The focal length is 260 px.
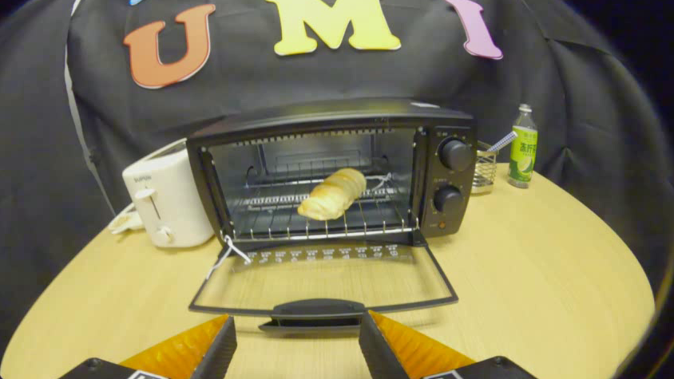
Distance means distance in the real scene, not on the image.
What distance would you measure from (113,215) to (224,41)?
74.1 cm

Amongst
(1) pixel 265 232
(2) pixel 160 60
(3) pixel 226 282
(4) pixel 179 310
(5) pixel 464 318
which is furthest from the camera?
(2) pixel 160 60

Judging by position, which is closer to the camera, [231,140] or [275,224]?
[231,140]

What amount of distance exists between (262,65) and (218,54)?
0.130 meters

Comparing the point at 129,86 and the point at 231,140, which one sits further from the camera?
the point at 129,86

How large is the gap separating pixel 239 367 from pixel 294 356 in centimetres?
5.3

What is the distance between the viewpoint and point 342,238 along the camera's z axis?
12.62 inches

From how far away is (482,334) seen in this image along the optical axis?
179 mm

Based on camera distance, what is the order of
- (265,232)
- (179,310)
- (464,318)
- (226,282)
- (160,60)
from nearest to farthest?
(464,318) < (179,310) < (226,282) < (265,232) < (160,60)

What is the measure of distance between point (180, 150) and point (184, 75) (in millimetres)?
372

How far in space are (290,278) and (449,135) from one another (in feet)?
0.833

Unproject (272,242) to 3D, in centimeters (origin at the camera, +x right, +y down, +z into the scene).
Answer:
(-8.3, 7.9, 32.6)

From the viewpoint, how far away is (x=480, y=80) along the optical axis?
2.049 feet

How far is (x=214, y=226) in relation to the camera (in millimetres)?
304

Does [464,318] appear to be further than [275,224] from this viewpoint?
No

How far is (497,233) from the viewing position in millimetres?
324

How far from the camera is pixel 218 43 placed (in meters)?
0.540

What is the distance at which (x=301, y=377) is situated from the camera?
0.518 ft

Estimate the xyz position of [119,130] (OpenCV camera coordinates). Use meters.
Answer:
(-0.640, -0.243, 0.572)

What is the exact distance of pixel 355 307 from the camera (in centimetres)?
18.7

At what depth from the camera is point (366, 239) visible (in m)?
0.320

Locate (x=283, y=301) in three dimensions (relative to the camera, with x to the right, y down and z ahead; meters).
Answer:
(-0.053, 0.133, 0.246)

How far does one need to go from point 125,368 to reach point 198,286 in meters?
0.249
